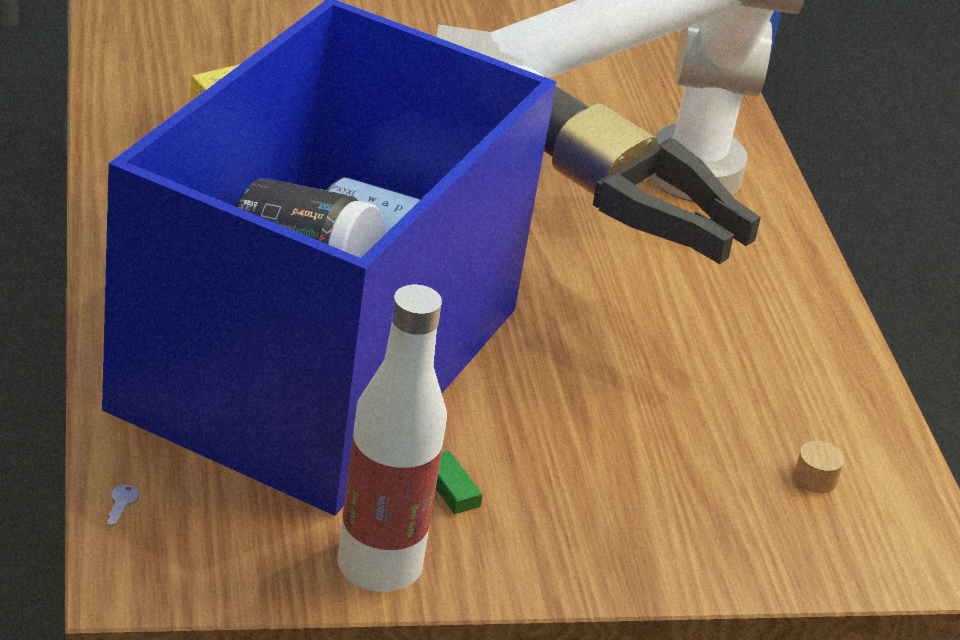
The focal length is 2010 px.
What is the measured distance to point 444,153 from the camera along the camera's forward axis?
1.60 m

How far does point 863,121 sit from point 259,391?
2.02 meters

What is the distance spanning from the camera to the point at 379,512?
1.34 m

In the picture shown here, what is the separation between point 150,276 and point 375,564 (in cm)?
25.4

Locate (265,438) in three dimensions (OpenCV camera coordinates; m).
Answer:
(-0.153, 0.084, 1.426)

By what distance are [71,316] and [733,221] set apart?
1.711 feet

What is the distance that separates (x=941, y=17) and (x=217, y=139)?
2.35 m

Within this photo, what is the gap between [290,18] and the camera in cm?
199.3

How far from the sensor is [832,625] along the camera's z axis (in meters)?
1.43

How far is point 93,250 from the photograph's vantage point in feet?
5.40

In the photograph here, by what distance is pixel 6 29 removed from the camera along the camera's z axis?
3099mm

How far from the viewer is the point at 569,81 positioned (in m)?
1.97

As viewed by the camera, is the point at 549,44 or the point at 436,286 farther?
the point at 549,44

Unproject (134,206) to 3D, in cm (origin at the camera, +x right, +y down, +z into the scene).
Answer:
(-23.6, -7.7, 136.8)

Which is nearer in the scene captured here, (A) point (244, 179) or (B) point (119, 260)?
(B) point (119, 260)

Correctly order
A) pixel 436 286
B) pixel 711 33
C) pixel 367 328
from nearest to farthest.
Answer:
1. pixel 367 328
2. pixel 436 286
3. pixel 711 33

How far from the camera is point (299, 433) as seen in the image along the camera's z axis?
140.8 cm

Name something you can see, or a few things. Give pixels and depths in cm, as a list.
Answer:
- block [456, 485]: 145.5 cm
- key [121, 502]: 141.1 cm
